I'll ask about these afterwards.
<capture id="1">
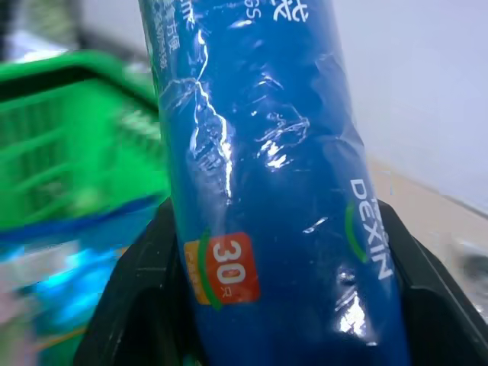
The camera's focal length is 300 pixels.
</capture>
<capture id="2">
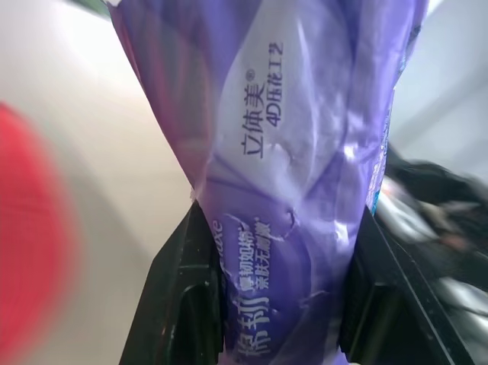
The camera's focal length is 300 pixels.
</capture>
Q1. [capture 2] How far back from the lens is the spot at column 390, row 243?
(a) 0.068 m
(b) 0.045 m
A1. (a) 0.068 m

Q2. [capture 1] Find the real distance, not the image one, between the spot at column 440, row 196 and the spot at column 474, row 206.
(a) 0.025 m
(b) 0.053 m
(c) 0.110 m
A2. (b) 0.053 m

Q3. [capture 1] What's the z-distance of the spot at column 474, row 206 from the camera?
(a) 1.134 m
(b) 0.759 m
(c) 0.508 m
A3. (c) 0.508 m

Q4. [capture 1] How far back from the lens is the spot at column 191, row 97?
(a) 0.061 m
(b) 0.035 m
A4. (a) 0.061 m

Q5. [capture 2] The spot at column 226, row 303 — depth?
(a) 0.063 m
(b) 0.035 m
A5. (a) 0.063 m

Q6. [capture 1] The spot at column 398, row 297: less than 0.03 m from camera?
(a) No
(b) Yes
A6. (a) No

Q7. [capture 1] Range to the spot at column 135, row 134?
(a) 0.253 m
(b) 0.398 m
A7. (a) 0.253 m

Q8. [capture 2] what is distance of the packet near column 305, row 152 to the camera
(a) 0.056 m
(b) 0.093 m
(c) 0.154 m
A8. (a) 0.056 m

